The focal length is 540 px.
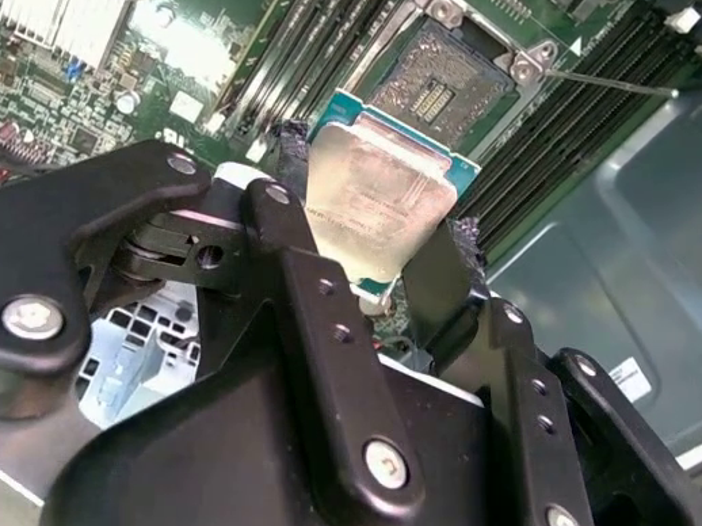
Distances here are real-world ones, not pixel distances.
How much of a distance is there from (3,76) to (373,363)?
25.6 centimetres

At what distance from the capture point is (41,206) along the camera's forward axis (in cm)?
7.4

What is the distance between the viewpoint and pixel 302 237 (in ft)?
0.331

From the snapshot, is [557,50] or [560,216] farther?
[560,216]

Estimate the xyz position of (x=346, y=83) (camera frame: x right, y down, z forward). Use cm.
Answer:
(-0.2, -8.2, 24.4)

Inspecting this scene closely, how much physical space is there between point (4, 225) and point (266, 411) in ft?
0.138

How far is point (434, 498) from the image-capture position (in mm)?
71

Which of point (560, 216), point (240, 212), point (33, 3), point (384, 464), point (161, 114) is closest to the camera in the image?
point (384, 464)

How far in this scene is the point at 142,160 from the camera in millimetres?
97

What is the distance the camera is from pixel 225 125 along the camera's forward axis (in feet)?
0.838

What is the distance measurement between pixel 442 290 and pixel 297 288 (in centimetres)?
6.5

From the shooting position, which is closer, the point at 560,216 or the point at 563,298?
the point at 563,298

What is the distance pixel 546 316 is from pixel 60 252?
23.2 cm

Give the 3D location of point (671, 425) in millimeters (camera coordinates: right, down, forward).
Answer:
(106, 54, 184)

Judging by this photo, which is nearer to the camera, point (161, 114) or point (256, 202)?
point (256, 202)

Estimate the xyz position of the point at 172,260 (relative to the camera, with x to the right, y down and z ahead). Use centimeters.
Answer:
(-3.4, 0.0, 10.2)

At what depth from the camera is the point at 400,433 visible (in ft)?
0.223

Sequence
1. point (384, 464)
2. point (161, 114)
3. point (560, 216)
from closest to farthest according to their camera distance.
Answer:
point (384, 464)
point (161, 114)
point (560, 216)

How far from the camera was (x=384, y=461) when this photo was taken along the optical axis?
6.3 centimetres

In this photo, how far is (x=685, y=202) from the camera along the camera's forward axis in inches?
8.86

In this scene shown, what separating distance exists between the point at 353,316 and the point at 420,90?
0.187m

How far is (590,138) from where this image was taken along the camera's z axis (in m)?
0.263

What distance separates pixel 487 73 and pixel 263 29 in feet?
0.335
